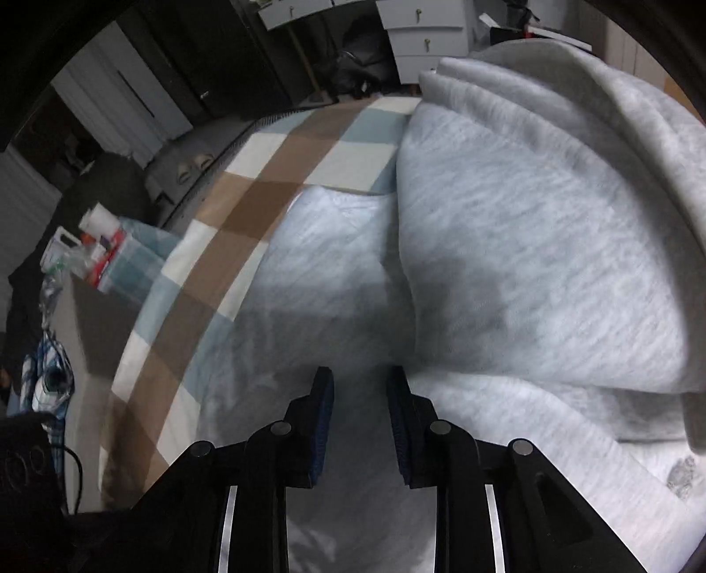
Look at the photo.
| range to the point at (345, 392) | 12.1 centimetres |
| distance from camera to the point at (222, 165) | 114.1 centimetres |
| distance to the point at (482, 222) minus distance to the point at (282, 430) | 5.3 centimetres |
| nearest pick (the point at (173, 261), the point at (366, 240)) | the point at (366, 240) |
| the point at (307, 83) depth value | 118.6 centimetres |
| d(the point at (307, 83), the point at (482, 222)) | 169.0 centimetres |
